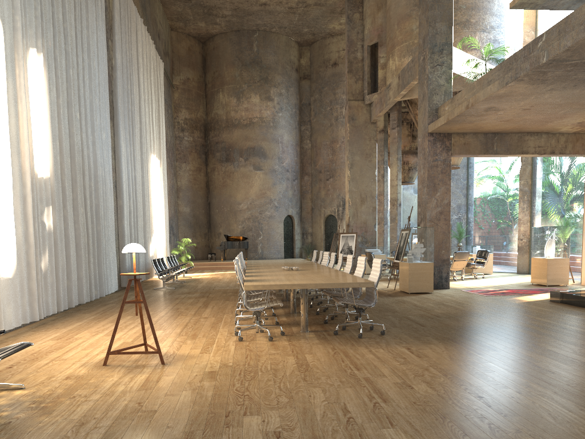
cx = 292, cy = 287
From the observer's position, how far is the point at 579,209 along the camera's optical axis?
3501 centimetres

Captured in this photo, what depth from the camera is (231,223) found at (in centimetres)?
2562

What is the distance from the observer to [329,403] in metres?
3.97

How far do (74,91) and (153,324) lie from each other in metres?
5.43

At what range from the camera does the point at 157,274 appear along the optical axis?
13.8m

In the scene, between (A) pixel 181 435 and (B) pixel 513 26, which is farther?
(B) pixel 513 26

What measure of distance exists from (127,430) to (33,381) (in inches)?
72.0

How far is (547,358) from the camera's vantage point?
209 inches

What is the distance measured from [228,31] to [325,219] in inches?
412

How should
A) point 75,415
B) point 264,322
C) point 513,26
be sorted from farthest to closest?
point 513,26
point 264,322
point 75,415

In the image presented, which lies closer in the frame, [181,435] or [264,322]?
[181,435]

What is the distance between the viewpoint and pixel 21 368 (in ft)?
17.2

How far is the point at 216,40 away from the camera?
25127mm

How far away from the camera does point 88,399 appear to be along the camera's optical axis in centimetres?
417

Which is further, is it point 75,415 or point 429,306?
point 429,306

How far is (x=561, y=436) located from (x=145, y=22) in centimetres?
1960

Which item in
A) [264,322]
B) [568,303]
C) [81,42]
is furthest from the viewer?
[81,42]

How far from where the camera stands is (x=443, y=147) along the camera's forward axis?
12344mm

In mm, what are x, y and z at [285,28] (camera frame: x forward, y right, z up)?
(24424, -320, 12599)

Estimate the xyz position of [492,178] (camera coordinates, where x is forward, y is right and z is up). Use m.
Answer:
(35.26, 14.02, 7.68)

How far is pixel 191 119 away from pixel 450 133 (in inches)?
654

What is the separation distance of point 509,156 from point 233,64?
16.6 meters

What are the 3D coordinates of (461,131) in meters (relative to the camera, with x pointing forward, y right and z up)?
(12.14, 4.08, 3.78)
